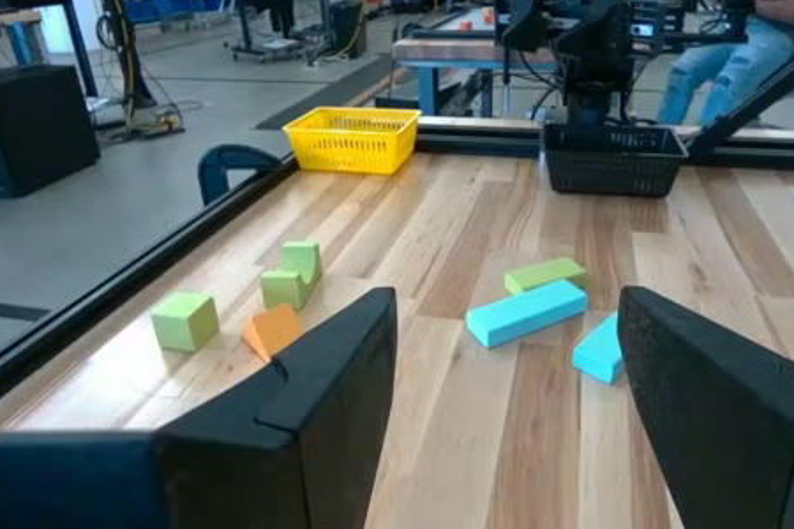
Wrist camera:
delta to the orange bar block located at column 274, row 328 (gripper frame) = Left 14 centimetres, down 15 centimetres, forward 24 centimetres
